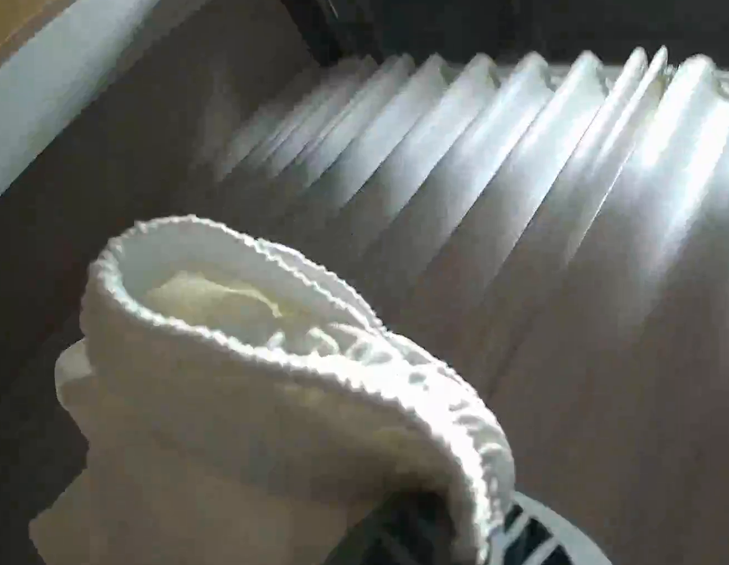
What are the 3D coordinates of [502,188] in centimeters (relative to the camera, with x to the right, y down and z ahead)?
(35.8, -25.8, 142.5)

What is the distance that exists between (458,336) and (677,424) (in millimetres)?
499

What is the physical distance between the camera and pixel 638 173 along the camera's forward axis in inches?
50.24

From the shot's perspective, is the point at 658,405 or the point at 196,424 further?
the point at 658,405

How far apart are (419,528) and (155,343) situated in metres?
0.07

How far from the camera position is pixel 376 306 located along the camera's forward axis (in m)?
1.34

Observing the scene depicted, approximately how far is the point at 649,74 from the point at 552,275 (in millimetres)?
745

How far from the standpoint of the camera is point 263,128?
2.27 m

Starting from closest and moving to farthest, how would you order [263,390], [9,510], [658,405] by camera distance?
[263,390]
[658,405]
[9,510]

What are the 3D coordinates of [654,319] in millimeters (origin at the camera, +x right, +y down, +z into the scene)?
(590, 68, 1023)

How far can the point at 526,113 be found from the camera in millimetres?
1601

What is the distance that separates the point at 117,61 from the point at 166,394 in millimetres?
1608

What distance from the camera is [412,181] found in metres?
1.61

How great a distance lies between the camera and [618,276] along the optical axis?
112.7cm

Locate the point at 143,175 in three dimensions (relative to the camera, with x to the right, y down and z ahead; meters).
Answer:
(-0.859, -0.416, 2.201)

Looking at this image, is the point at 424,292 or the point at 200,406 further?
the point at 424,292

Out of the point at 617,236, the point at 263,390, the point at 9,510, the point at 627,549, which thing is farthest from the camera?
the point at 9,510

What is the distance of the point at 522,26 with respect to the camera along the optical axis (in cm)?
334.6

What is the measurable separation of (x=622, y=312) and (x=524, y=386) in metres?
0.27

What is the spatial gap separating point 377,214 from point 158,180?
3.604ft

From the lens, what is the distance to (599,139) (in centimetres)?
136.3

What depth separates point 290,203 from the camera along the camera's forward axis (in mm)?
1798

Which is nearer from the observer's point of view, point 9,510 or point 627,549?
point 627,549
